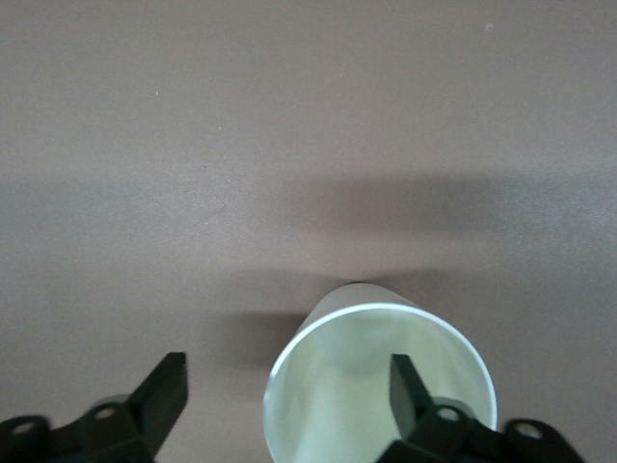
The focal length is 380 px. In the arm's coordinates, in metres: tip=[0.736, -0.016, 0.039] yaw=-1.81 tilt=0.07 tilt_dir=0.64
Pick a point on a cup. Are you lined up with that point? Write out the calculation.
Cup: pixel (326, 397)
Going straight down, the gripper lands at: (288, 377)
Offset right in the picture ≈ 0.017 m
Offset up in the picture ≈ -0.019 m
Picture right, in the arm's axes = (cos(yaw), sin(yaw)) = (cos(-1.81), sin(-1.81)) = (-0.237, -0.972)
Picture up, in the arm's axes = (-sin(yaw), cos(yaw)) = (0.972, -0.237)
Move = offset right · picture right + offset up · picture up = 0.017 · (-0.237, -0.972) + (-0.019) · (0.972, -0.237) = (-0.022, -0.012) m
Goal = tip + move = (0.736, -0.016) + (-0.022, -0.012) = (0.714, -0.028) m
Length of the move = √((-0.022)² + (-0.012)²) = 0.025 m
Lined up (within 0.02 m)? 0.025 ≥ 0.02, so no
